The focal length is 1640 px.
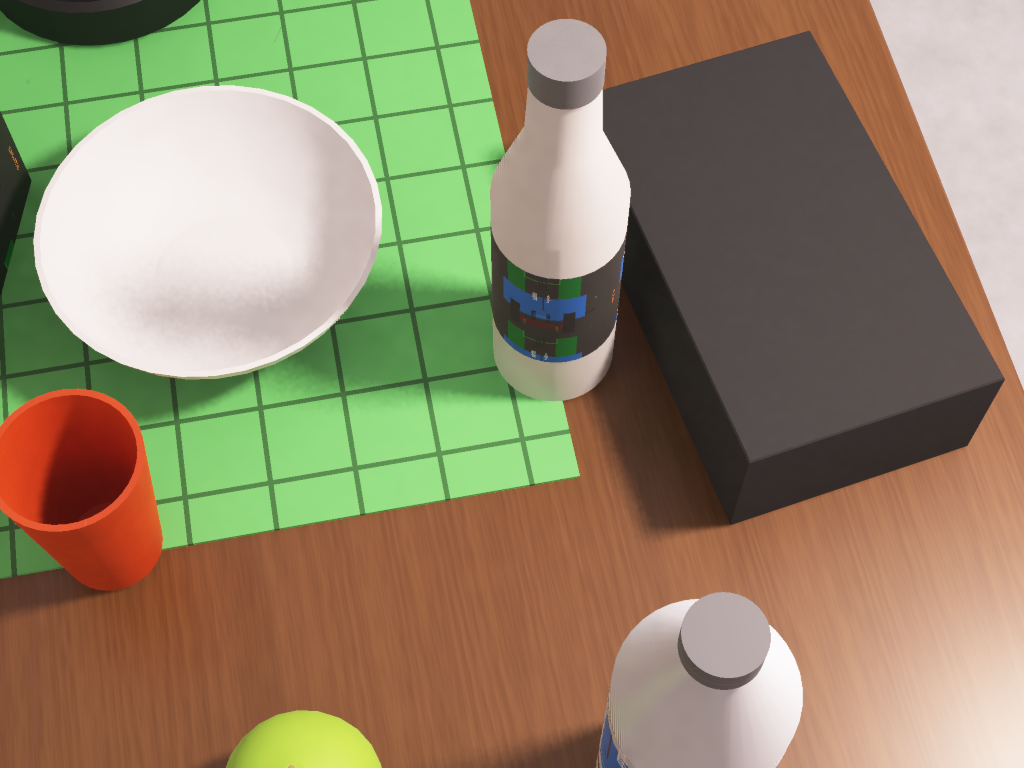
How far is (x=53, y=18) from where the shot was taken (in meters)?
0.89

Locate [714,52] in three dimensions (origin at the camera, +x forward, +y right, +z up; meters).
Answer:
(0.912, 0.113, 0.184)

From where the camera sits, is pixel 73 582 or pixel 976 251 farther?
pixel 976 251

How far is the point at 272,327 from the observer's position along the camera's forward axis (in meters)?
0.82

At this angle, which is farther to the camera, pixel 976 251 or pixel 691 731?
pixel 976 251

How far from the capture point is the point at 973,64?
5.598 ft

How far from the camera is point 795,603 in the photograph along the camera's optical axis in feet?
2.50

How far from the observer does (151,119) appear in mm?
835

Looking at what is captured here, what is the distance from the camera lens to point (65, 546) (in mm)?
693

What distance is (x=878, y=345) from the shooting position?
74.4cm

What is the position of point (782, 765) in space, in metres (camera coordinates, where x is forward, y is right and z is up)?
(0.725, 0.120, -0.169)

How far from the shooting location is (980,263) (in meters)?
1.59

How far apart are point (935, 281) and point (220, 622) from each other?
366 millimetres

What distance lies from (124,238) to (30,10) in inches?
5.97

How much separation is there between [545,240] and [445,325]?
0.509 ft

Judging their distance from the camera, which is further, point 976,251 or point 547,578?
point 976,251

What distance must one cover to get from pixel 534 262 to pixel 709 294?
101 mm

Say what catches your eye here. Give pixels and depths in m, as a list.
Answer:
- bottle (702,690): 0.560 m
